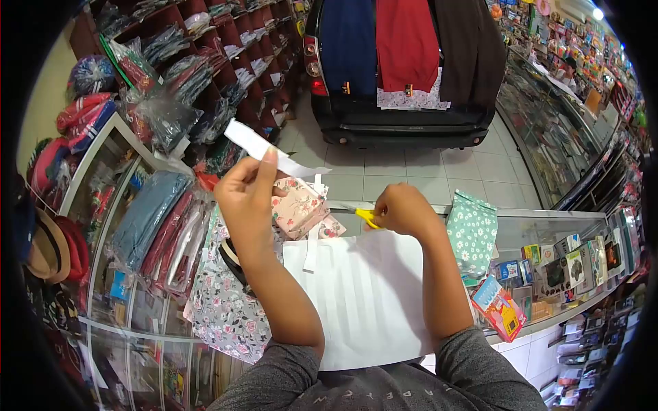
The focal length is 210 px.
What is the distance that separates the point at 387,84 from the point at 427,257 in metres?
1.095

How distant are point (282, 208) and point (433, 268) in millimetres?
361

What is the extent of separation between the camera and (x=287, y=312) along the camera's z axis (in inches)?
11.35

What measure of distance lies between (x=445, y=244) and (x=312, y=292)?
31.4cm

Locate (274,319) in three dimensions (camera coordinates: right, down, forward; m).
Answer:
(-0.101, 0.191, 0.295)

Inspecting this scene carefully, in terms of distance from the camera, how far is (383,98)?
1.197m

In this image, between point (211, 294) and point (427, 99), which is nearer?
point (211, 294)

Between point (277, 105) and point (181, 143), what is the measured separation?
52.04 inches

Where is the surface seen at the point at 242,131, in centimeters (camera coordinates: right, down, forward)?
(-12.2, -9.1, 24.0)

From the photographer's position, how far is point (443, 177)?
175.4 cm

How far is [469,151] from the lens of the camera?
1.831 metres

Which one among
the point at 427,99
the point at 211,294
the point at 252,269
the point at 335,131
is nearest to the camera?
the point at 252,269

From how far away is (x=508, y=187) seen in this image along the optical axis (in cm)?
164.4

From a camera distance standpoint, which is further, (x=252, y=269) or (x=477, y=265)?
(x=477, y=265)

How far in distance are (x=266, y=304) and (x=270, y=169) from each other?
0.202m

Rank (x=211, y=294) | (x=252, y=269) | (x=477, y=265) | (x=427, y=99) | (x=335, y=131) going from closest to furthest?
1. (x=252, y=269)
2. (x=477, y=265)
3. (x=211, y=294)
4. (x=427, y=99)
5. (x=335, y=131)

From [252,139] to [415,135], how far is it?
4.647 feet

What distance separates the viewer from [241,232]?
22.9cm

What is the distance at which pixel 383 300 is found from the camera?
1.389 ft

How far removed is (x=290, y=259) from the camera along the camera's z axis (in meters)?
0.472

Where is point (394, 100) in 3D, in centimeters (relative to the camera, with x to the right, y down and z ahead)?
(37.3, -64.9, 120.6)

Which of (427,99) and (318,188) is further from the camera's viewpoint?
(427,99)

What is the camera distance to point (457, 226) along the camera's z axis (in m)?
0.415
